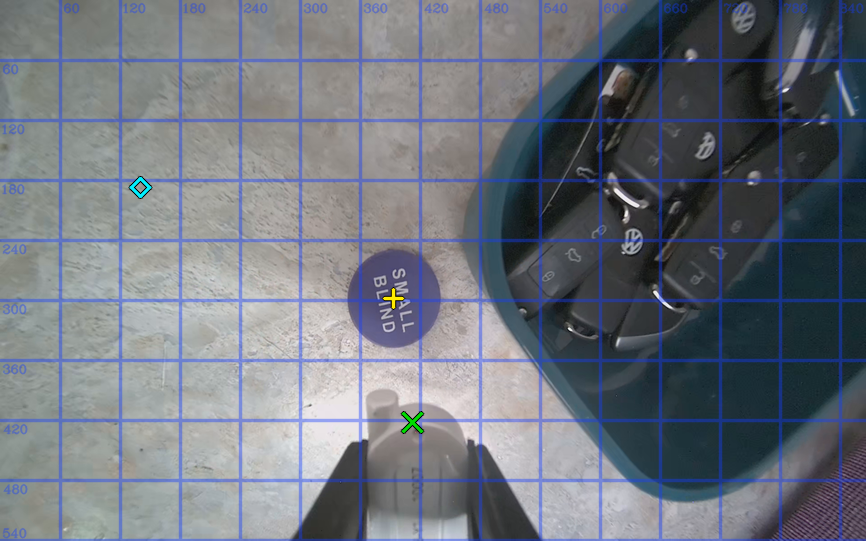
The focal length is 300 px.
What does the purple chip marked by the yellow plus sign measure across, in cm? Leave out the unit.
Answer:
4.6
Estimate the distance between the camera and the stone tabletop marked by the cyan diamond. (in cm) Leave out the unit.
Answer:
13.2
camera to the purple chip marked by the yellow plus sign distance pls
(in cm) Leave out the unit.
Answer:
15.1
